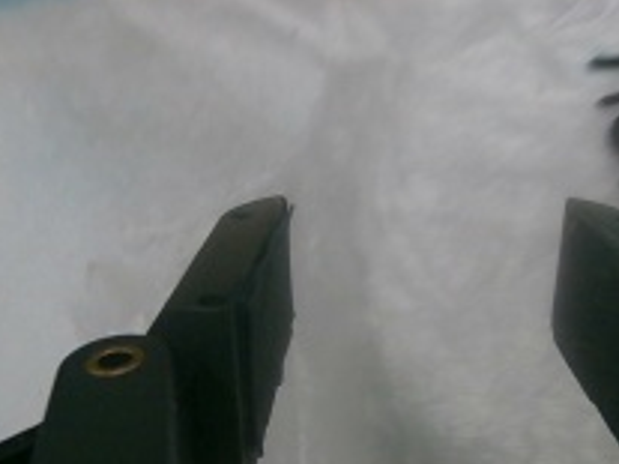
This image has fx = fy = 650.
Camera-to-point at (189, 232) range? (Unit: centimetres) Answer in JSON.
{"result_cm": 18}

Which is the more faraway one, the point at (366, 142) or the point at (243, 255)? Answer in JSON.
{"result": "point at (366, 142)"}

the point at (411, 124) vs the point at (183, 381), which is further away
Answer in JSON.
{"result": "point at (411, 124)"}

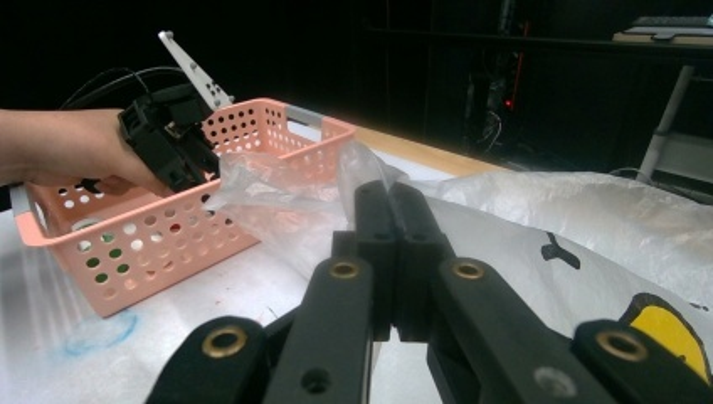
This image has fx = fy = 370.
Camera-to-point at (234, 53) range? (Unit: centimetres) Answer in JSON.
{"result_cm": 120}

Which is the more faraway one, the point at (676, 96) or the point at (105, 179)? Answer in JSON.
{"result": "point at (676, 96)"}

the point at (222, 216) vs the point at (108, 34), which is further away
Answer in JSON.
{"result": "point at (108, 34)"}

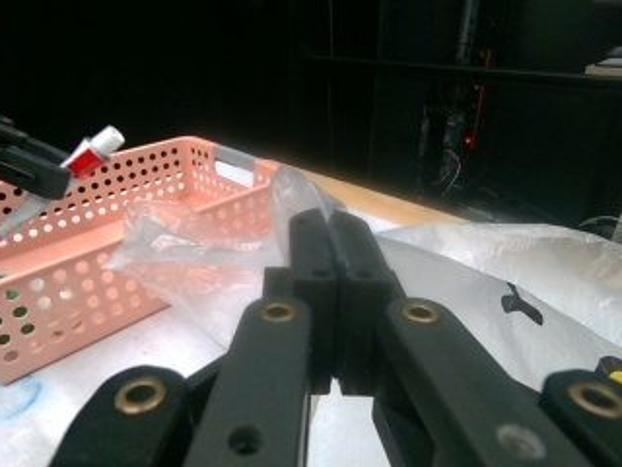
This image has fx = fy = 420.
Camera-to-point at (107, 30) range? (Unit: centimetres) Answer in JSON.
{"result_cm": 105}

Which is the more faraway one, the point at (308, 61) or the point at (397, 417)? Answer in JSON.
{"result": "point at (308, 61)"}

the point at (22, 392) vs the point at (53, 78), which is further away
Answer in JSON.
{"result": "point at (53, 78)"}

